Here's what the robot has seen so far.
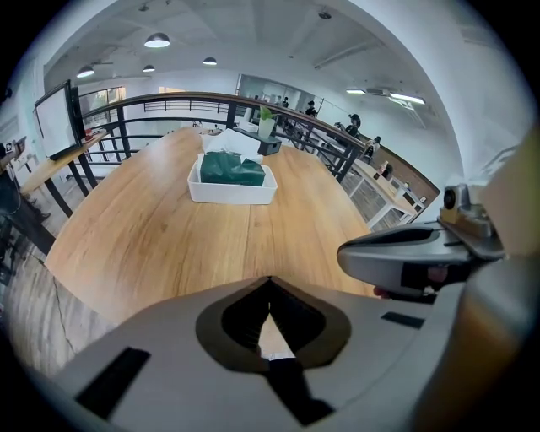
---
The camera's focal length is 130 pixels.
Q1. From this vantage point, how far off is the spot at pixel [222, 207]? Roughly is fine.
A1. 304mm

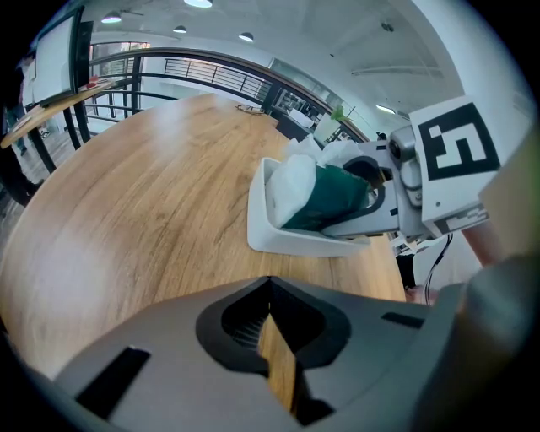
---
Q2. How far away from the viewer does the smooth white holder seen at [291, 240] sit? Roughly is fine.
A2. 133mm

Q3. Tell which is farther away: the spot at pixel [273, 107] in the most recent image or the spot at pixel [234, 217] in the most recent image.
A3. the spot at pixel [273, 107] in the most recent image

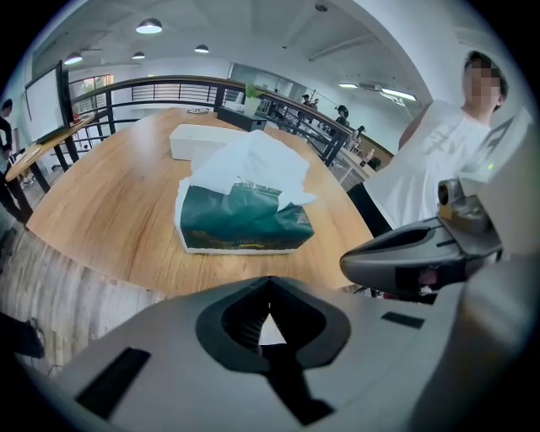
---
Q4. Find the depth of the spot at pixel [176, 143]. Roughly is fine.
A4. 239mm

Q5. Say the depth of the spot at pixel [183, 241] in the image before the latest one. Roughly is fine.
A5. 125mm

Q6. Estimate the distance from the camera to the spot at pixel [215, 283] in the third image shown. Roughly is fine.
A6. 149mm

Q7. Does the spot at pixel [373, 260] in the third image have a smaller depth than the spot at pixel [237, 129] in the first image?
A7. yes

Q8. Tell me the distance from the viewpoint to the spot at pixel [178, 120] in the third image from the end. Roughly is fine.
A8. 856mm

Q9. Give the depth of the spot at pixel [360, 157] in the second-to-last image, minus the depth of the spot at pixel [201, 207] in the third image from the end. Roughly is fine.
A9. -163mm

